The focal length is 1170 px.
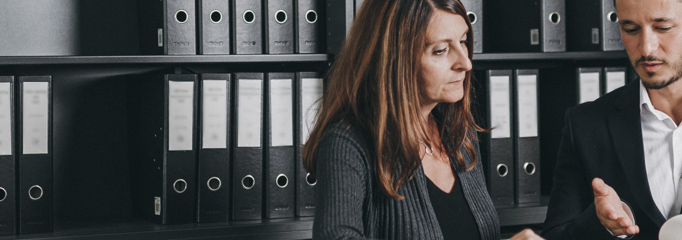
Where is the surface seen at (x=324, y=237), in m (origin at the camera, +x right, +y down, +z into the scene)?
(-0.02, 0.17, 1.71)

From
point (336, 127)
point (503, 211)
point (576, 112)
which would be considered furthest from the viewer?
point (503, 211)

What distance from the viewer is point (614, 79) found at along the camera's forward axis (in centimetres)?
261

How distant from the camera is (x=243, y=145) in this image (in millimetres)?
2360

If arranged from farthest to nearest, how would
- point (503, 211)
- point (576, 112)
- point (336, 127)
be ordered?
point (503, 211) → point (576, 112) → point (336, 127)

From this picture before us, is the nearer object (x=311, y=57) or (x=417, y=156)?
(x=417, y=156)

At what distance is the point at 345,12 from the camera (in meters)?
2.35

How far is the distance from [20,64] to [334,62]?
0.59 meters

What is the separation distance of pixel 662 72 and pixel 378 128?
562 mm

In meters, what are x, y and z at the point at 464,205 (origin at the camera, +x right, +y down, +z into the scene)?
(0.20, 0.14, 1.93)

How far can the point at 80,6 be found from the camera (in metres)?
2.54

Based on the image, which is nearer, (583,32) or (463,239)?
(463,239)

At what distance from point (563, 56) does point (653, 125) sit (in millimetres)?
482

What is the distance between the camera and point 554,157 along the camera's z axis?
2613 millimetres

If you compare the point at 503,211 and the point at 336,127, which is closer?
the point at 336,127

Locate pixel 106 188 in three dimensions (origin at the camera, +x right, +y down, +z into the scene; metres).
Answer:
(-0.49, 0.15, 2.56)

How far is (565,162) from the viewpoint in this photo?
6.93ft

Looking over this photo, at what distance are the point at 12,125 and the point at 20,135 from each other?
2 centimetres

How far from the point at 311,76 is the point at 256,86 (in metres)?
0.12

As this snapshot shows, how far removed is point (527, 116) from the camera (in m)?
2.56

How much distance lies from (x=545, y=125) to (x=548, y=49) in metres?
0.23

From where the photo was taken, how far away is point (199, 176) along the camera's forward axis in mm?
2330

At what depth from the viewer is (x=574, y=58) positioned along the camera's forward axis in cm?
255
